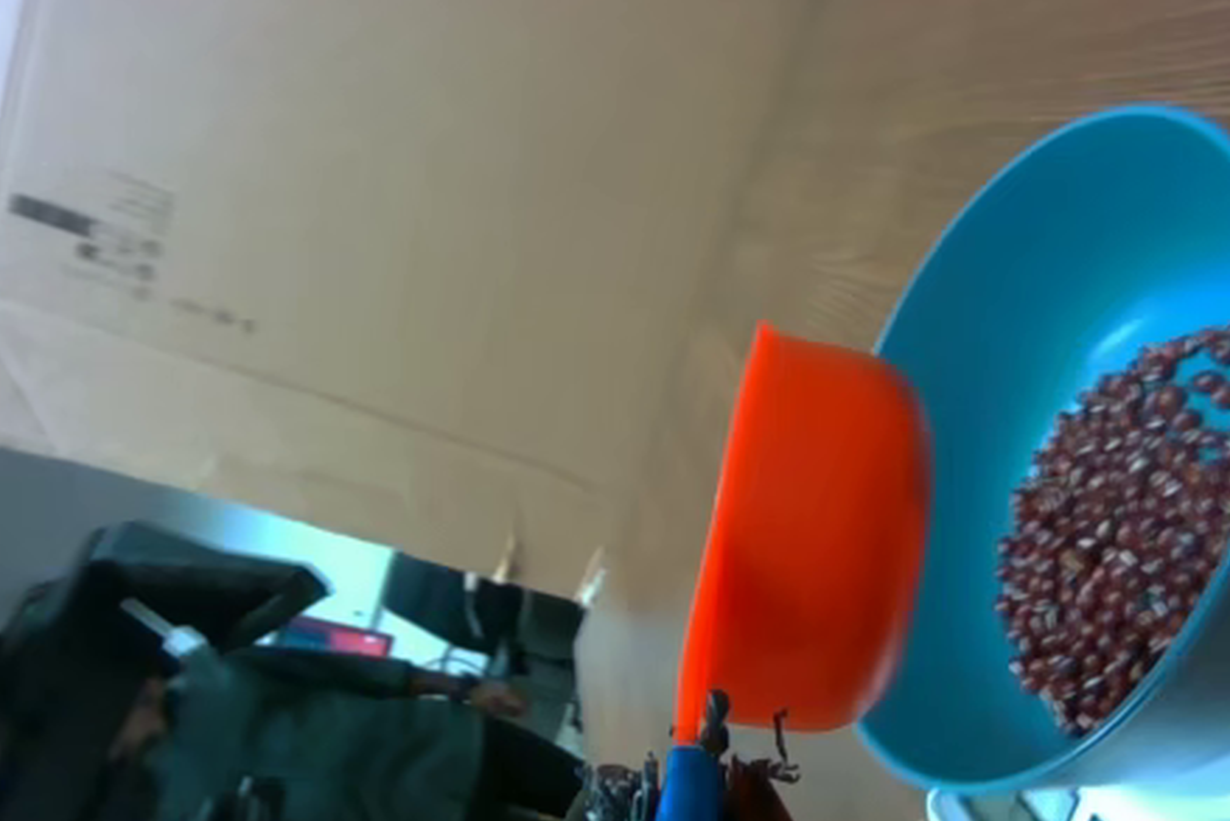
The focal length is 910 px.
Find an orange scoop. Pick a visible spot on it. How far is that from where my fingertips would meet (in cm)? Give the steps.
Where the fingertips would meet: at (707, 817), depth ≈ 9.5 cm
Orange scoop: at (813, 544), depth ≈ 12.1 cm
Ahead = object depth − fingertip depth = 12.1 − 9.5 = 2.6 cm
Right of the fingertips ≈ 1.4 cm
Down from the fingertips ≈ -2.7 cm
Straight-line distance = √(ahead² + right² + down²) = √(2.6² + 1.4² + (-2.7)²) = 4.0 cm
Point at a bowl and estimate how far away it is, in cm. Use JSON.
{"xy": [1130, 239], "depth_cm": 25.3}
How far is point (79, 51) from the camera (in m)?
0.789
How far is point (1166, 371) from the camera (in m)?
0.256
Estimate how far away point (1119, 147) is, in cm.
22.4
